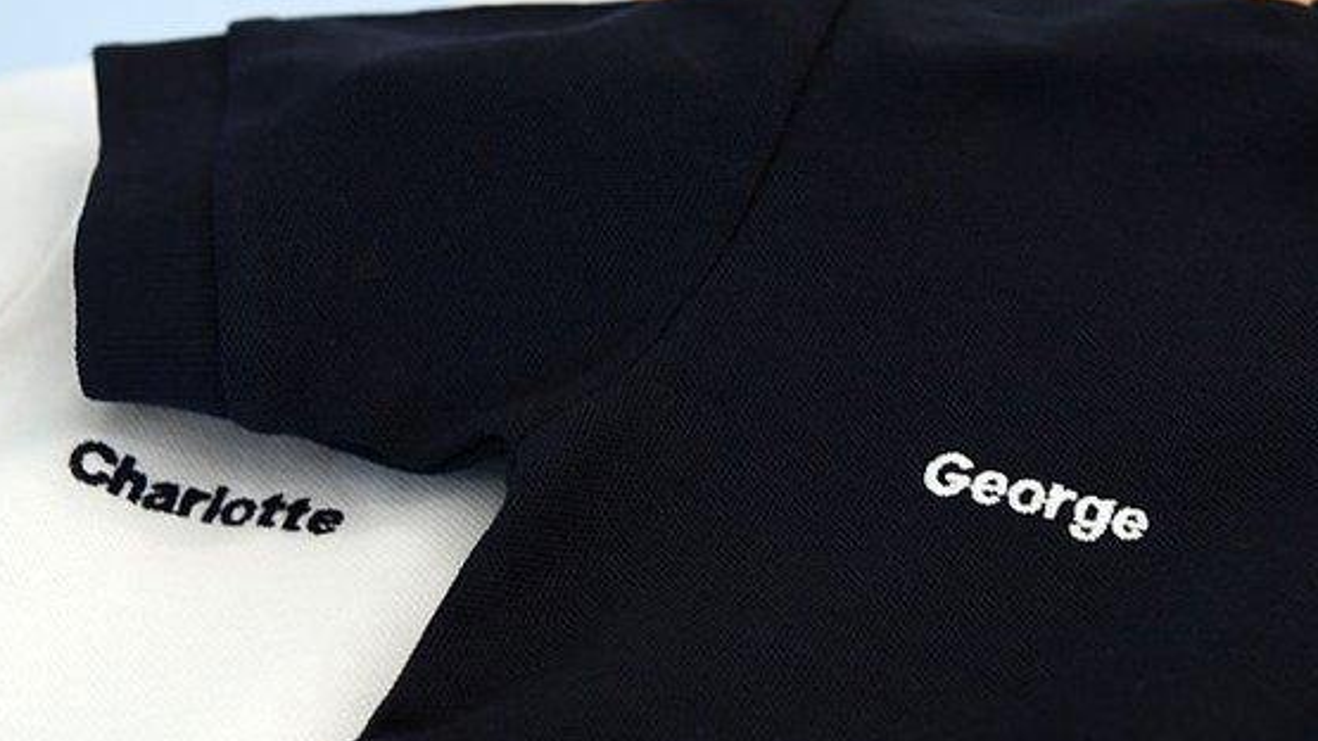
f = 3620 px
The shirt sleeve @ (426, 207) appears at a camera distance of 61.5 cm.
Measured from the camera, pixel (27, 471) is 62.5 cm away.
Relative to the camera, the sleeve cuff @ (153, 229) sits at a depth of 62.1 cm.
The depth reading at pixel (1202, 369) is 60.1 cm.
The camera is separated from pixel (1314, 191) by 61.9 cm.
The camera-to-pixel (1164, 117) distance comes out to 62.9 cm.
